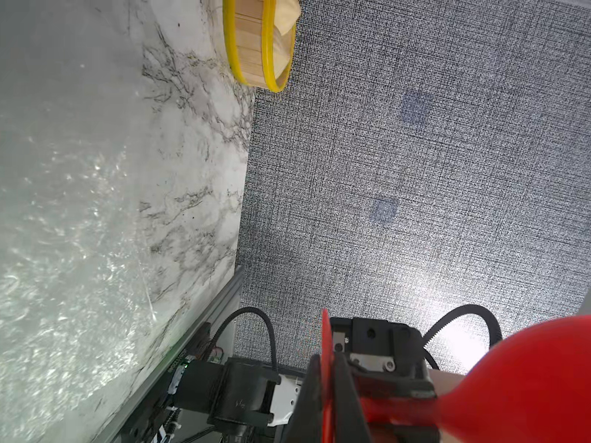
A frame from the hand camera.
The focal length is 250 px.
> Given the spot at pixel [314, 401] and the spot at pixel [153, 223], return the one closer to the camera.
The spot at pixel [314, 401].
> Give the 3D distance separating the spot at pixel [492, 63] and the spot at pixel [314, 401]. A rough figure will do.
About 0.72 m.
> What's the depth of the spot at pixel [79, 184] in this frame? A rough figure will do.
About 0.19 m.
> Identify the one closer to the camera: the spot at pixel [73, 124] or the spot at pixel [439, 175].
The spot at pixel [73, 124].
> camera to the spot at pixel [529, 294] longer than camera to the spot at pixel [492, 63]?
Yep.
